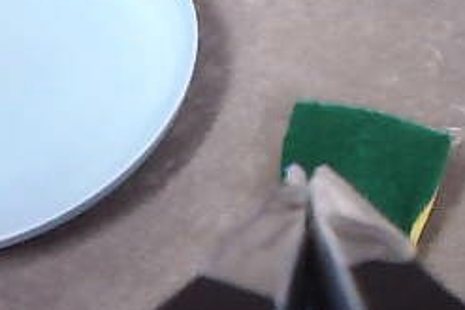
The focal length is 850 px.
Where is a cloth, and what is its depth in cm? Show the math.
Position in the image: (369, 166)
Opposite edges: (284, 134), (439, 189)
Size in the image = √((439 − 284)² + (189 − 134)²) = 164 px
Physical size ≈ 6.6 cm
Distance from the camera = focal length × physical size / size in the image = 850 × 6.6 / 164 = 34.2 cm
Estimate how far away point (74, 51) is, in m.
0.416
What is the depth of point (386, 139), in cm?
34.0
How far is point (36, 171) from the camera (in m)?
0.368
